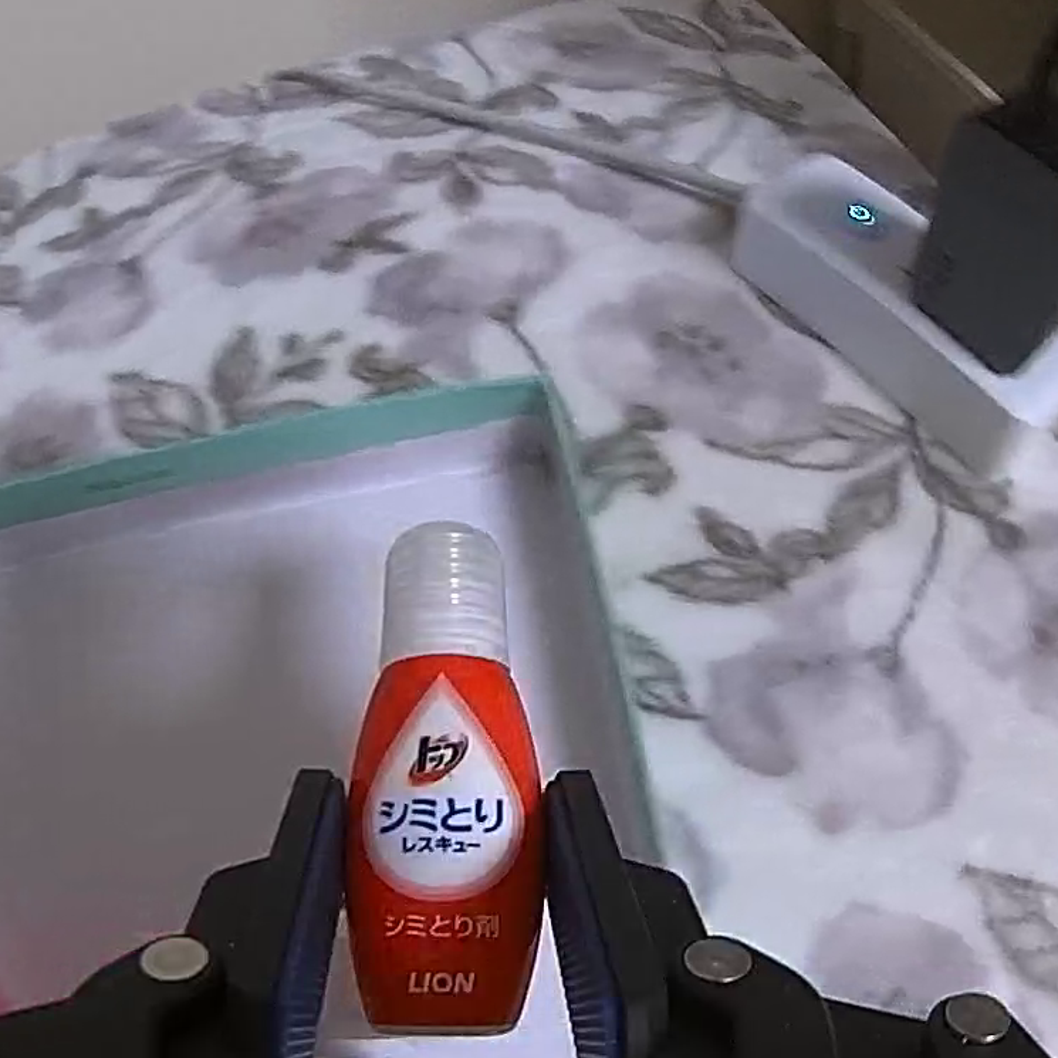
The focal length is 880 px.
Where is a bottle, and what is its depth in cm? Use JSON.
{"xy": [445, 818], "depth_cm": 11.0}
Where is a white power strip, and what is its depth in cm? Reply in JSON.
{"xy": [824, 242], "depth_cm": 22.9}
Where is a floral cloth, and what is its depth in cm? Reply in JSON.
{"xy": [957, 734], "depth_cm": 18.3}
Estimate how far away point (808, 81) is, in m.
0.321
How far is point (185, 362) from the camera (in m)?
0.278
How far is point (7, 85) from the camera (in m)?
0.351
